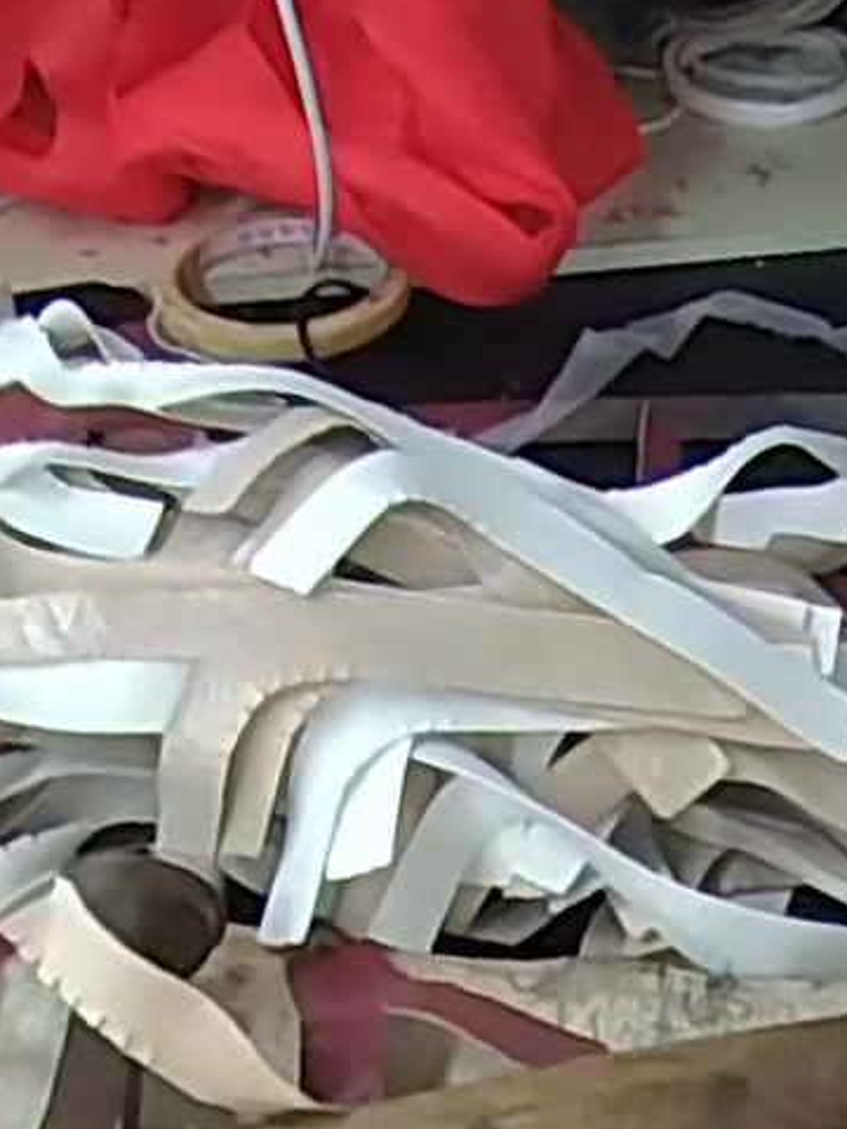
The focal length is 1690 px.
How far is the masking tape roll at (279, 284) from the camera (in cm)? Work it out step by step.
Edges: (153, 287), (411, 287)
Physical span: about 9.6 cm
Apparent span = 411 - 153 = 258 px
Depth = focal length * physical span / apparent span = 1690 * 9.6 / 258 = 62.9 cm
